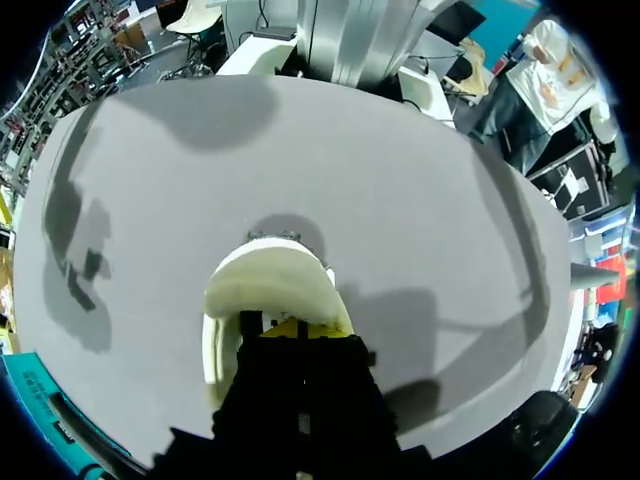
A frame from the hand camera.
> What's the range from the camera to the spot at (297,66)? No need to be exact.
57 centimetres
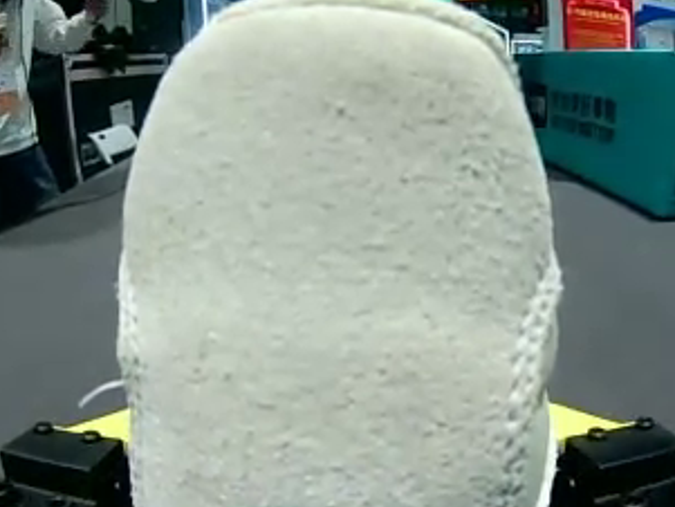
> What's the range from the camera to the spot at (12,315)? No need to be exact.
24 centimetres
